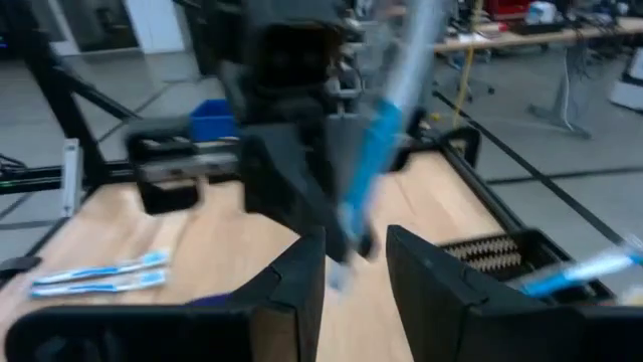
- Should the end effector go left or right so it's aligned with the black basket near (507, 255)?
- Right.
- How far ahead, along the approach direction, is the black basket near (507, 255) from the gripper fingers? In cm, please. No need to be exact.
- 25 cm.
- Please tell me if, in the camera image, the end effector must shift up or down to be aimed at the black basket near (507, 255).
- Down.
